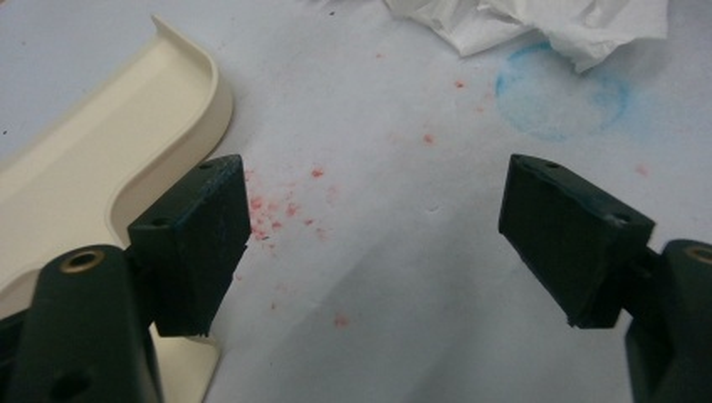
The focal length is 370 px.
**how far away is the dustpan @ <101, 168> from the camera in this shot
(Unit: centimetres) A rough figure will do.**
The depth is 18 cm.

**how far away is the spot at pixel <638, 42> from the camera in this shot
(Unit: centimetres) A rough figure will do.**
The depth is 14 cm.

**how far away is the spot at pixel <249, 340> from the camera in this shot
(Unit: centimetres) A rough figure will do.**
The depth is 12 cm.

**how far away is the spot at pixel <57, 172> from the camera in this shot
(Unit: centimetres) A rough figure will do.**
The depth is 18 cm.

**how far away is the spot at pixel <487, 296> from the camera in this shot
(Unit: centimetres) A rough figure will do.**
The depth is 11 cm.

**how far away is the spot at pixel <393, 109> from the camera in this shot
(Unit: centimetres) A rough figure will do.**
The depth is 15 cm.

